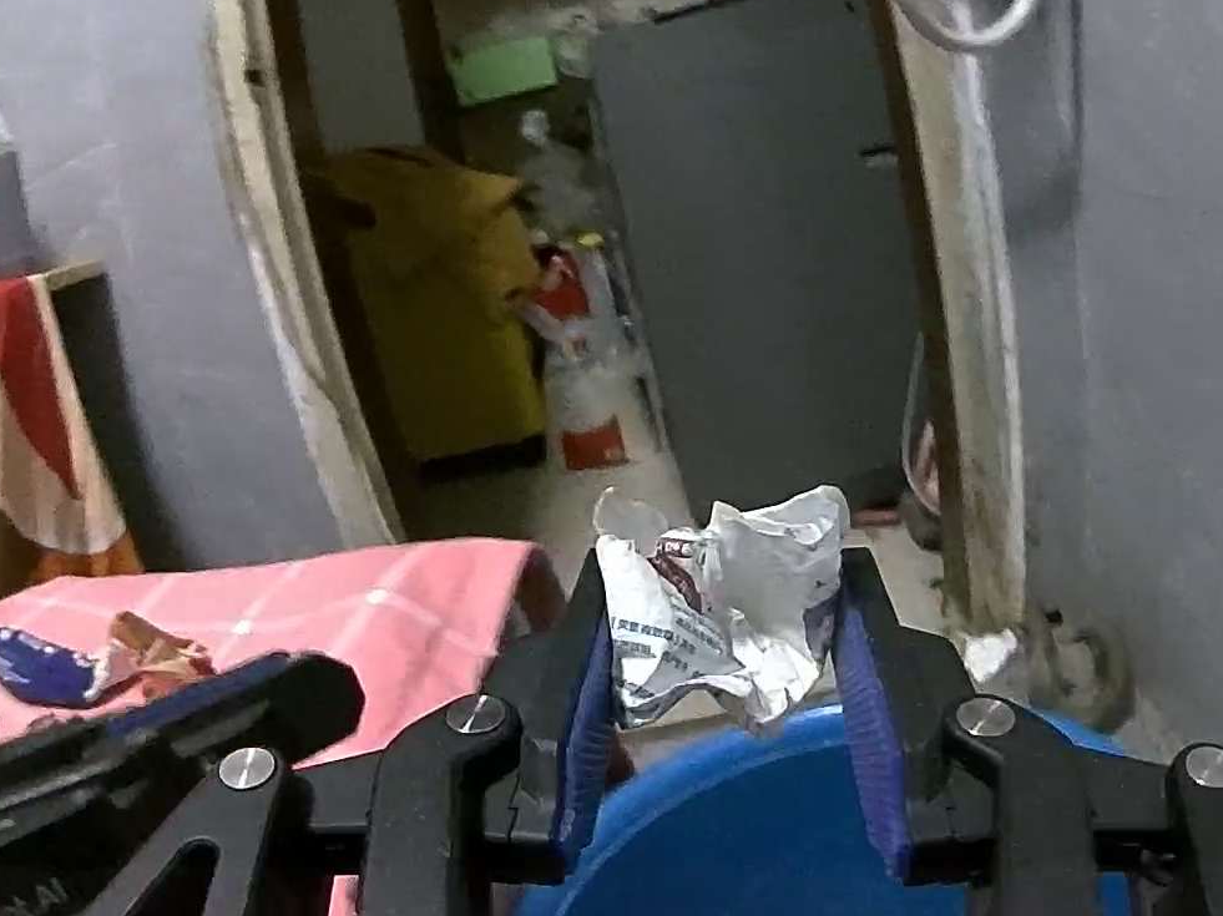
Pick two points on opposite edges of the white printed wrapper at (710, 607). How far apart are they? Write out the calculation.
Physical span ≈ 3.1 cm
Endpoints: (609, 609), (836, 605)
Span in pixels = √((836 − 609)² + (609 − 605)²) = 227 px
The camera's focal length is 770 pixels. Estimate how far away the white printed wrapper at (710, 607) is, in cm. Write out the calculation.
Depth = focal length × physical span ÷ span in pixels = 770 × 3.1 ÷ 227 = 10.5 cm
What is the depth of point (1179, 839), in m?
0.055
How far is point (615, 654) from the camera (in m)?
0.096
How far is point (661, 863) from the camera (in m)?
0.307
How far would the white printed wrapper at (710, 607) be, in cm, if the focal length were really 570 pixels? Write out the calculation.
Depth = focal length × physical span ÷ span in pixels = 570 × 3.1 ÷ 227 = 7.8 cm
